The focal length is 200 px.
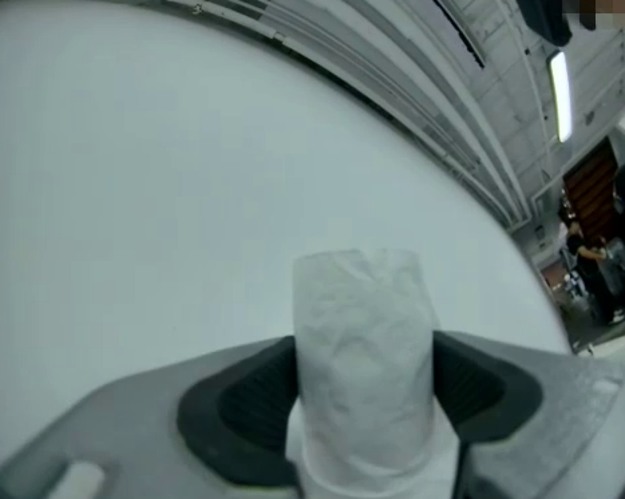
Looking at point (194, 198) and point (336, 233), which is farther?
point (336, 233)

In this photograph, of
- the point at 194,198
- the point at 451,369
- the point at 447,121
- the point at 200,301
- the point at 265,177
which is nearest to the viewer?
the point at 451,369

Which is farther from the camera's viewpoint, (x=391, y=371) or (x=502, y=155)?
(x=502, y=155)

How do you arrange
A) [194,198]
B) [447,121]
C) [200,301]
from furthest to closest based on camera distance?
[447,121] > [194,198] > [200,301]

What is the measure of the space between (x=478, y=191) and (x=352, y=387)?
269.7 cm

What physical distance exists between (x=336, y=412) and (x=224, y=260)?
139mm

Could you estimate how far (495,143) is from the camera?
125.8cm

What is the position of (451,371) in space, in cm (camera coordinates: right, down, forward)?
(5.1, 4.9, 6.0)

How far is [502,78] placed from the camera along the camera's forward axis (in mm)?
1022

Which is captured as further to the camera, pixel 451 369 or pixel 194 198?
pixel 194 198

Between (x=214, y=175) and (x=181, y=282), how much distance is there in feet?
0.391

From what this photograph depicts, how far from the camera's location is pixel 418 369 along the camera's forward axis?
0.226 feet

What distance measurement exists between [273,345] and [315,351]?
0.056ft

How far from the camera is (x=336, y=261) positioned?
0.251 feet

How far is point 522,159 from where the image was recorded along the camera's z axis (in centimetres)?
177.4

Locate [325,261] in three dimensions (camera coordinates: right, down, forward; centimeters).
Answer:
(0.5, 0.5, 7.9)

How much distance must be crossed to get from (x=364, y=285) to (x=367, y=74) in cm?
137.9

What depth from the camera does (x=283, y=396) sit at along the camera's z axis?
0.077 meters

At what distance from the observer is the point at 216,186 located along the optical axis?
0.649 ft

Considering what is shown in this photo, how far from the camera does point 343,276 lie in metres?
0.075

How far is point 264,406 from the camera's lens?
0.065m

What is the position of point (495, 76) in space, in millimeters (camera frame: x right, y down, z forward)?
(1677, -1691, 1034)

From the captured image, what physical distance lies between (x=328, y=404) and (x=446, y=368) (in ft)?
0.165
